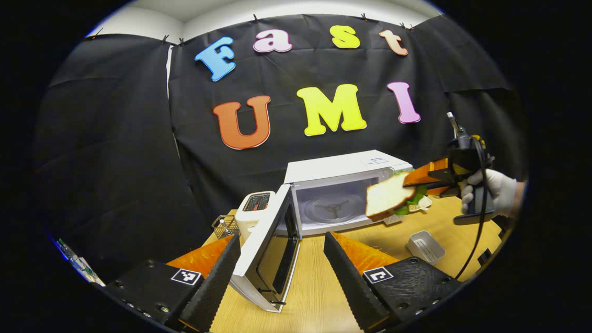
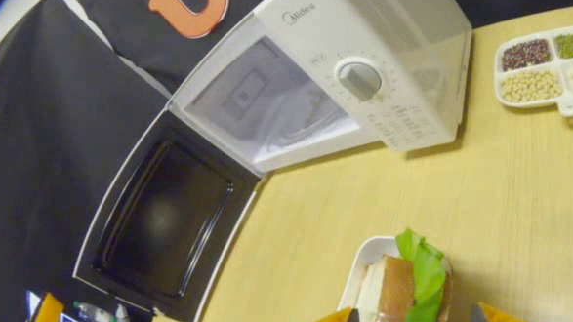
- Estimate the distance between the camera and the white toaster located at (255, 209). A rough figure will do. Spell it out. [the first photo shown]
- Forty-seven centimetres
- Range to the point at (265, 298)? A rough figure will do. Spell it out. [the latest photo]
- Thirty-seven centimetres
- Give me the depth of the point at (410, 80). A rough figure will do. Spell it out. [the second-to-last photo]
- Sixty-nine centimetres
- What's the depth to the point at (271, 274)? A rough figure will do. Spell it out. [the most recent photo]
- Thirty-eight centimetres
